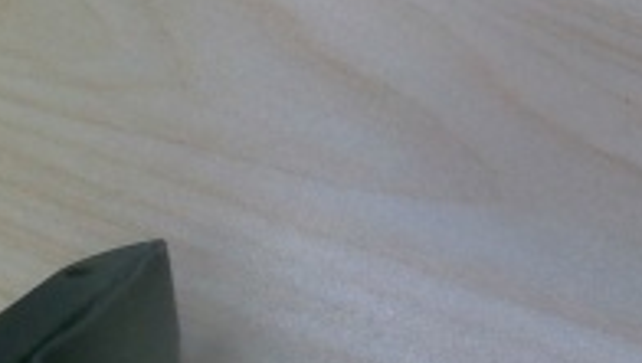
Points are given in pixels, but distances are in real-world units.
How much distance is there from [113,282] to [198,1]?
0.104 m

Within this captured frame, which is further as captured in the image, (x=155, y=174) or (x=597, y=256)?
(x=155, y=174)

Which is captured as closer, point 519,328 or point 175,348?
point 175,348

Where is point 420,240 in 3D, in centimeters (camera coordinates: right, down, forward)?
(1.9, 1.1, 13.4)

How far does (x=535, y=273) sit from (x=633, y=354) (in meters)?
0.023

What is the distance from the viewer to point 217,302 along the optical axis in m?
0.137

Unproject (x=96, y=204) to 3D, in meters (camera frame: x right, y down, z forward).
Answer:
(-0.043, 0.005, 0.154)

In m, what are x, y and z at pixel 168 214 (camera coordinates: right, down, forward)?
(-0.029, 0.007, 0.149)

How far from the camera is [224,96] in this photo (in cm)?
16.0

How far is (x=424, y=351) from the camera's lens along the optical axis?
124mm

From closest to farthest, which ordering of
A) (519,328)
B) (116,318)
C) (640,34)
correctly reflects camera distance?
1. (116,318)
2. (519,328)
3. (640,34)

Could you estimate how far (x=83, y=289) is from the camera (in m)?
0.083

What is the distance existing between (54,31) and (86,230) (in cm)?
5.3

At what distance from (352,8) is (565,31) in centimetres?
4.8

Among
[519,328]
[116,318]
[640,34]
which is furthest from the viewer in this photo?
[640,34]

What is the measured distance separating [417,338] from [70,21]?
111mm

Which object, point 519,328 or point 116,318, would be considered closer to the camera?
point 116,318

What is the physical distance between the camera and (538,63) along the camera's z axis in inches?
5.80

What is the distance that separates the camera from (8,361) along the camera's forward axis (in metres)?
0.069

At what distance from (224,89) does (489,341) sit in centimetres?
7.9

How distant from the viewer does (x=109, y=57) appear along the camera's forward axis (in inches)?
6.76

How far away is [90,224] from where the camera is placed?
15.2cm

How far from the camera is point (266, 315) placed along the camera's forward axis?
0.134m
